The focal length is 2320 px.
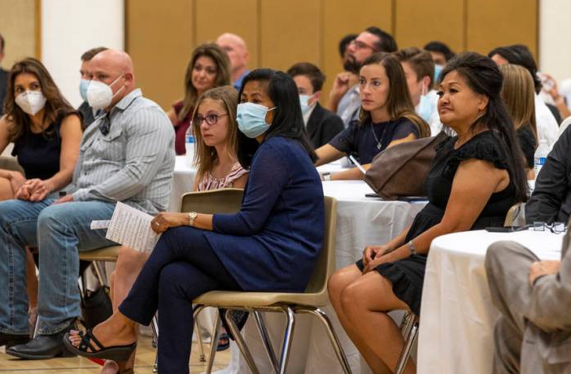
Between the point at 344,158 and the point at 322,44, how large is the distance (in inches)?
582

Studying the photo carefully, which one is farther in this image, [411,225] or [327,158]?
[327,158]

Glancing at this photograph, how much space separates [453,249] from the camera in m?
6.11

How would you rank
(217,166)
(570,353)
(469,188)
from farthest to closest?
(217,166)
(469,188)
(570,353)

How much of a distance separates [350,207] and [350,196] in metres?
0.30

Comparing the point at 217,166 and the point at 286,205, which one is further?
the point at 217,166

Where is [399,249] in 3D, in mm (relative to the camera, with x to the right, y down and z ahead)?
(378, 206, 7670)

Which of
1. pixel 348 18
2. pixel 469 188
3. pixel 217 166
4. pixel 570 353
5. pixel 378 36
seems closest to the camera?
pixel 570 353

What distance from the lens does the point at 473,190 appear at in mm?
7290

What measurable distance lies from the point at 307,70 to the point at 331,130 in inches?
45.8

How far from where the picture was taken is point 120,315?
8.00m

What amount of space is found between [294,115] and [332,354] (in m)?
0.91

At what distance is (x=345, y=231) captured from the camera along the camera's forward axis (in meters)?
8.56

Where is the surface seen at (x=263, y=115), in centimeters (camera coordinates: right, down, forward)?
(-8, -25, 825)

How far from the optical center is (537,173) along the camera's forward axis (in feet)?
29.0

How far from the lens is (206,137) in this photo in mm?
9499

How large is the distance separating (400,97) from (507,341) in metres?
5.10

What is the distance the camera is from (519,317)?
5.24 m

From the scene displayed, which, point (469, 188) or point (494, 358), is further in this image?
point (469, 188)

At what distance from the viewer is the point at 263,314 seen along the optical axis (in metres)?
8.96

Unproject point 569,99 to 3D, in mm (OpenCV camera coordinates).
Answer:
(2442, -751, 19934)

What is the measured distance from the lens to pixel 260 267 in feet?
26.1

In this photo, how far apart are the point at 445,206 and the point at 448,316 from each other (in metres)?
1.44
